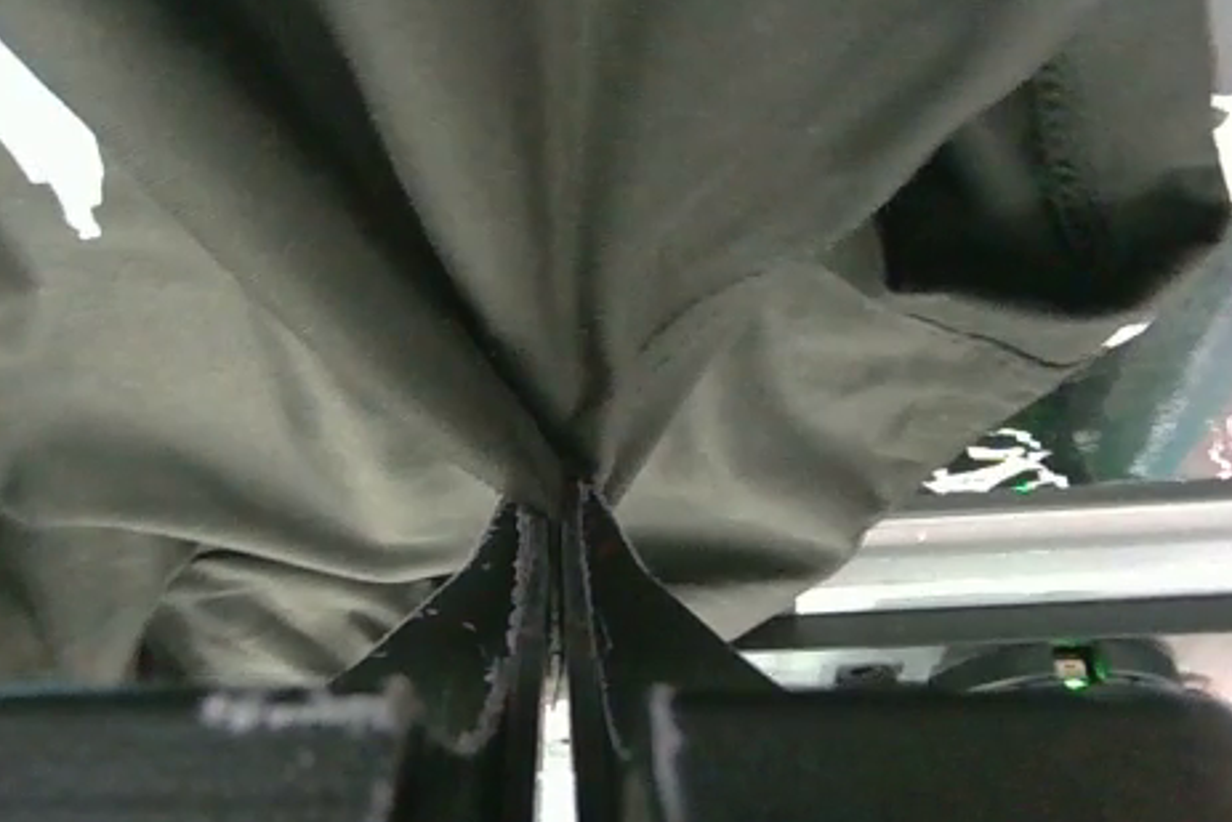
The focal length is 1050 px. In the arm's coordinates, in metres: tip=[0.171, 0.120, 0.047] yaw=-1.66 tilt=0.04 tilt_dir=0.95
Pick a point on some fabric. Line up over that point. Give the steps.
Fabric: pixel (272, 142)
Spot straight below the gripper: (559, 448)
Offset right in the image ≈ -0.036 m
Offset up in the image ≈ 0.044 m
Image right, in the arm's axes = (cos(yaw), sin(yaw)) = (cos(-1.66), sin(-1.66)) = (-0.089, -0.996)
Image up, in the arm's axes = (-sin(yaw), cos(yaw)) = (0.996, -0.089)
Move = offset right × image right + offset up × image up = -0.036 × (-0.089, -0.996) + 0.044 × (0.996, -0.089) = (0.047, 0.032) m
Target = tip + move = (0.171, 0.120) + (0.047, 0.032) = (0.218, 0.152) m
Distance to move = √(0.047² + 0.032²) = 0.057 m
Lined up already (within 0.02 m)? 0.057 ≥ 0.02, so no
